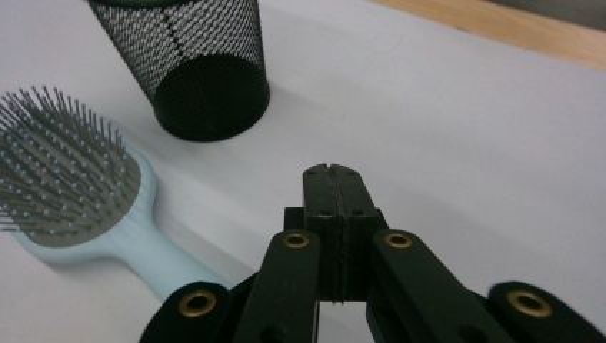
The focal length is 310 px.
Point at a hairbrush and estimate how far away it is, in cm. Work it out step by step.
Pixel: (79, 180)
Endpoints: (60, 262), (141, 155)
Apparent size = √((141 − 60)² + (262 − 155)²) = 134 px
Real size ≈ 7.1 cm
Depth = focal length × real size ÷ apparent size = 310 × 7.1 ÷ 134 = 16.4 cm
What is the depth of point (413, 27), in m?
0.268
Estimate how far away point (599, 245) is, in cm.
16.7
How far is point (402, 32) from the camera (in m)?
0.265
